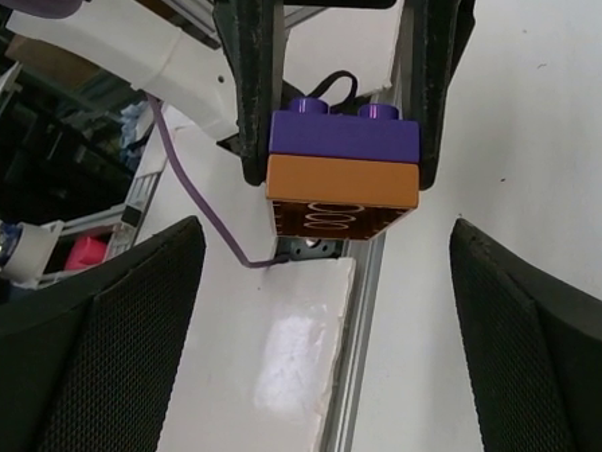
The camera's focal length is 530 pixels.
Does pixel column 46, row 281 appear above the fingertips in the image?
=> No.
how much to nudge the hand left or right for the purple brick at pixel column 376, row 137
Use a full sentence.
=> The off-center distance of the purple brick at pixel column 376, row 137 from the gripper centerline is 0.5in right.
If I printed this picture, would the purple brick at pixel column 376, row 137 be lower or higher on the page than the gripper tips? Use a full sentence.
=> The purple brick at pixel column 376, row 137 is higher in the picture.
